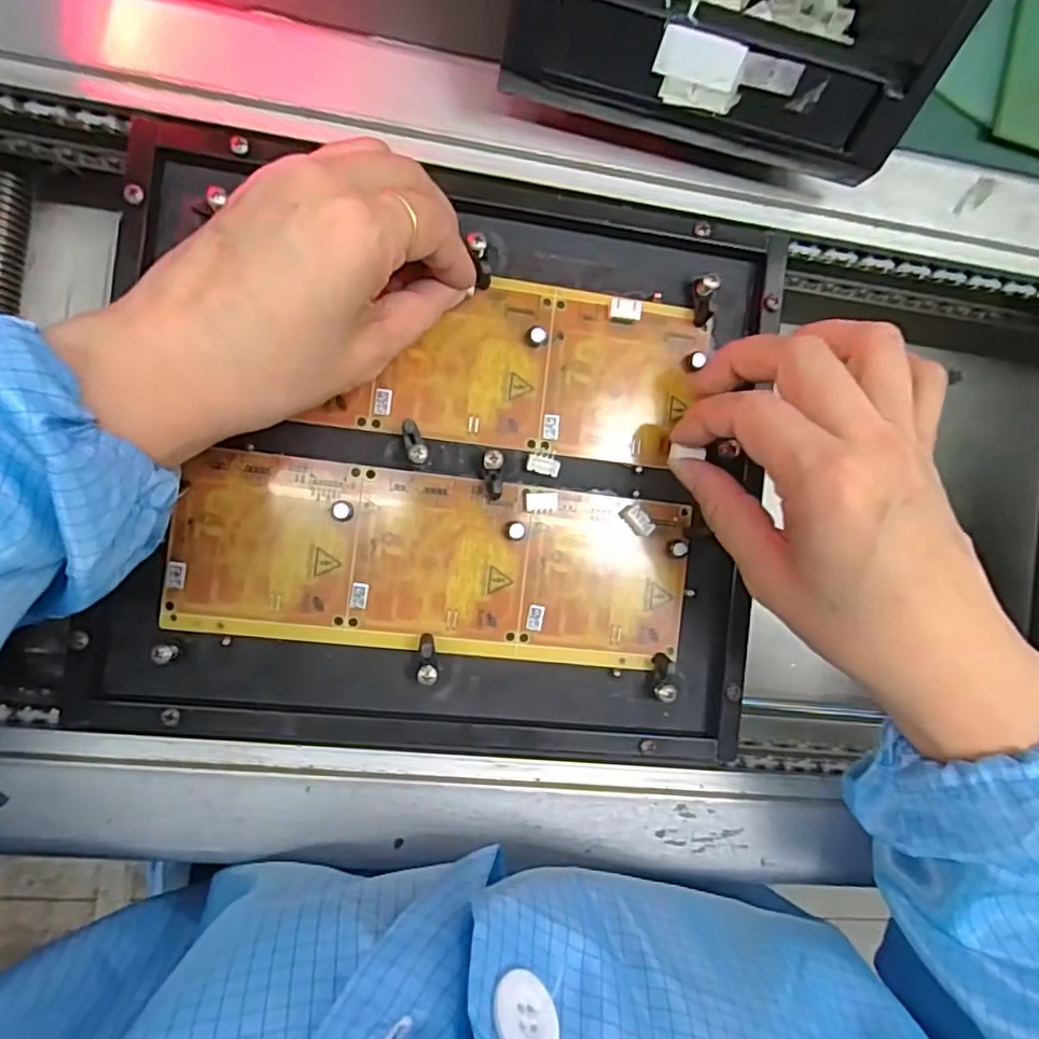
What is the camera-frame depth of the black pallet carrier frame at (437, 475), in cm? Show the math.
Opposite edges: (118, 239), (780, 321)
Physical size across the view ≈ 27.6 cm
Size in pixels = √((780 − 118)² + (321 − 239)²) = 667 px
Focal length ≈ 660 px
Distance = focal length × physical size / size in pixels = 660 × 27.6 / 667 = 27.3 cm
